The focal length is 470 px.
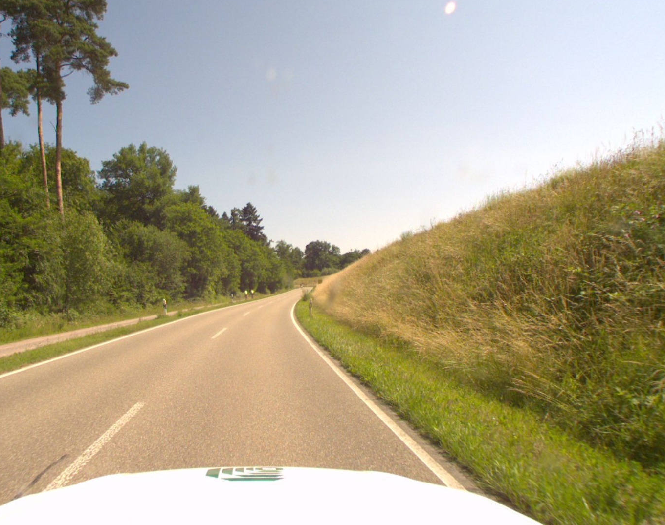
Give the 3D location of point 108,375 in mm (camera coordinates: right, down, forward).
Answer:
(-4013, 1989, 7766)

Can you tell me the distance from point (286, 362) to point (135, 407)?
4.48 m

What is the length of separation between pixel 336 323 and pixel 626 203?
1175cm

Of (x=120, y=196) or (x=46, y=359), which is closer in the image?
(x=46, y=359)

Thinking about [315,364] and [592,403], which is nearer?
[592,403]

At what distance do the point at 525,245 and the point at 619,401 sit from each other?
324 inches

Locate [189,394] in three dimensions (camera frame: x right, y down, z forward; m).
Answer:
(-2.12, 1.93, 6.64)

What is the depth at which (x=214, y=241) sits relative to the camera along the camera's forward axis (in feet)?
189

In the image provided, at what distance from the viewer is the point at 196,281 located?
58.8m

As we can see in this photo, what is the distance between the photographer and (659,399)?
5.26 metres

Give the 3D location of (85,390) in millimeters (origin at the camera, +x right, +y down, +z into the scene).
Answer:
(-3758, 1919, 6520)

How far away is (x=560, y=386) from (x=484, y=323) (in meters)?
3.49

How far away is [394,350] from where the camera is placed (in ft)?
38.1

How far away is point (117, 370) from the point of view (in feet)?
27.0

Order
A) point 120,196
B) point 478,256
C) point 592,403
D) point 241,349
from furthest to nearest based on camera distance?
point 120,196 > point 478,256 > point 241,349 > point 592,403

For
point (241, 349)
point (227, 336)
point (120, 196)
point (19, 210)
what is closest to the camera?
point (241, 349)

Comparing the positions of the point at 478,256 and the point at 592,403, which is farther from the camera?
the point at 478,256

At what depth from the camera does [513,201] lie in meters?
18.2

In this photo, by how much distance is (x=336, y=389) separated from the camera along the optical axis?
723 cm

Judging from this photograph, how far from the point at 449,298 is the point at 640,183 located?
467 centimetres

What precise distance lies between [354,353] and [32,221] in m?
19.2

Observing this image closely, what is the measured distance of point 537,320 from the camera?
9308 mm

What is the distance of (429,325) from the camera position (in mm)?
12351
